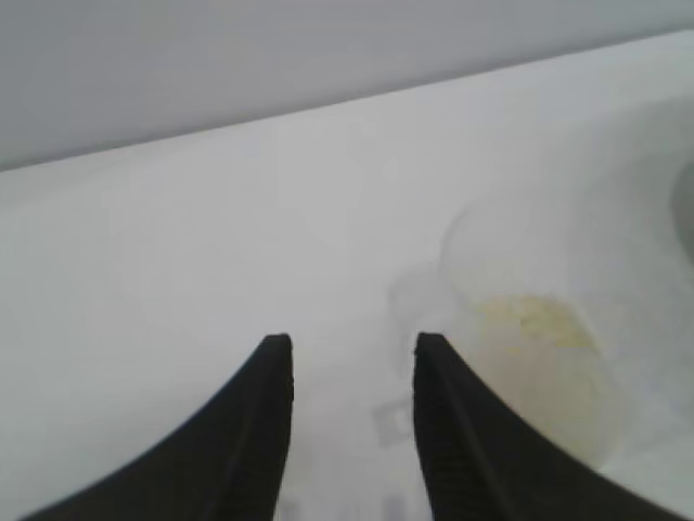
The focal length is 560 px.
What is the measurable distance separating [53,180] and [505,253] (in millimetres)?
295

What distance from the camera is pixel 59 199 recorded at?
1.184ft

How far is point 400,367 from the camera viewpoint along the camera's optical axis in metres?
0.243

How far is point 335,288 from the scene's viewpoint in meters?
0.282

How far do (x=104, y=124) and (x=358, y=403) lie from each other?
0.286 m

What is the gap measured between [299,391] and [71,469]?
93 mm

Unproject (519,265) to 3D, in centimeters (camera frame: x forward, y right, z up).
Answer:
(28.1, 8.3, -1.0)

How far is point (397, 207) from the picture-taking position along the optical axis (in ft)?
1.059

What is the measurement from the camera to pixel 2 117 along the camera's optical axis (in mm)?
379

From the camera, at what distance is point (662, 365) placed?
232mm

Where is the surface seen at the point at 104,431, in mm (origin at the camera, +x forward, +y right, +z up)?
(233, -103, -76)

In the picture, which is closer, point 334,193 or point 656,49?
point 334,193

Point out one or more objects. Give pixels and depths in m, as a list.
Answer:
- scoop (532, 359): 0.239 m

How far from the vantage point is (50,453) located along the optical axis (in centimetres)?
22.8

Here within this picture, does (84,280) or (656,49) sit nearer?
(84,280)

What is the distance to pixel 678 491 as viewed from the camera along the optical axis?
7.66 inches

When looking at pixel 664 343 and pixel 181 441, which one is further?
pixel 664 343

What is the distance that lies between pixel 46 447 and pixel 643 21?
19.34 inches
